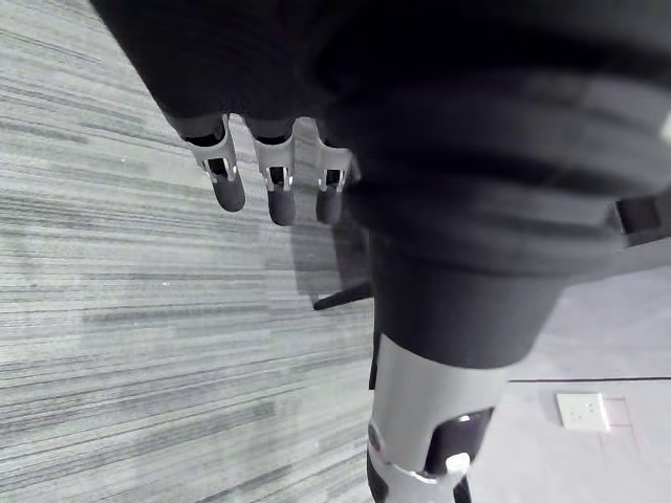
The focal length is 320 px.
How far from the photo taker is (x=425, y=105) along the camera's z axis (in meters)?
0.05

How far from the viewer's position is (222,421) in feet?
1.97

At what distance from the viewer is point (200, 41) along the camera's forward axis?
0.06 metres

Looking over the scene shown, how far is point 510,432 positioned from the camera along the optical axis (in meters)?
0.83

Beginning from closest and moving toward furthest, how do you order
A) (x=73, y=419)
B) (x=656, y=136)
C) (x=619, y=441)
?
(x=656, y=136), (x=73, y=419), (x=619, y=441)

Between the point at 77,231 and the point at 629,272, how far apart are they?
3.485 ft

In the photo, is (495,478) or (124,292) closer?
(124,292)

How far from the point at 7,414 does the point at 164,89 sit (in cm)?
60.4

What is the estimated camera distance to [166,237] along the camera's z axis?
624mm

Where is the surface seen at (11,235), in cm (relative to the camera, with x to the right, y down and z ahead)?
(-51.0, -4.2, 48.1)

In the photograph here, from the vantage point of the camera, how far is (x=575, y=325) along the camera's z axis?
731mm

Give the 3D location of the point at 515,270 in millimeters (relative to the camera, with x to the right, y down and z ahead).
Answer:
(31, 2, 57)

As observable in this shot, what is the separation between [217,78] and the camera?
2.60 inches

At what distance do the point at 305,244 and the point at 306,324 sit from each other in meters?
0.21

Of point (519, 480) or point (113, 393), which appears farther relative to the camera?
point (519, 480)

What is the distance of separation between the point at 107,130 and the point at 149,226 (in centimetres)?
20.4

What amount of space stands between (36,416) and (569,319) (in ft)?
3.35

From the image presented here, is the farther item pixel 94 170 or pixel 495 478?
pixel 495 478

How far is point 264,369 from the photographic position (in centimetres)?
67.9

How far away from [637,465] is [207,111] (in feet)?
3.19

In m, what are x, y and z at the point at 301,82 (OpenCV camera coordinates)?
(-0.008, -0.035, 0.061)

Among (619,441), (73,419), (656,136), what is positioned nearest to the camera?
(656,136)

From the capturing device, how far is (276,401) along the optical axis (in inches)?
26.64
